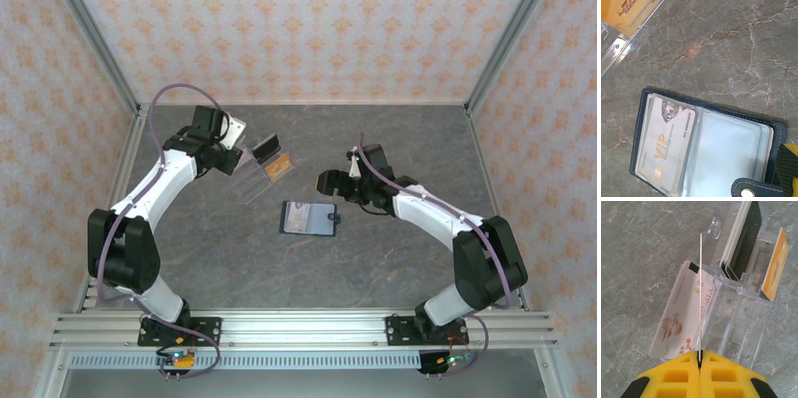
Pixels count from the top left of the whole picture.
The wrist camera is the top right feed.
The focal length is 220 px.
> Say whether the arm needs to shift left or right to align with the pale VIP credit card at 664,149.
That's left.
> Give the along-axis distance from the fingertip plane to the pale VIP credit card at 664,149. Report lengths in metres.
I'd say 0.097 metres.
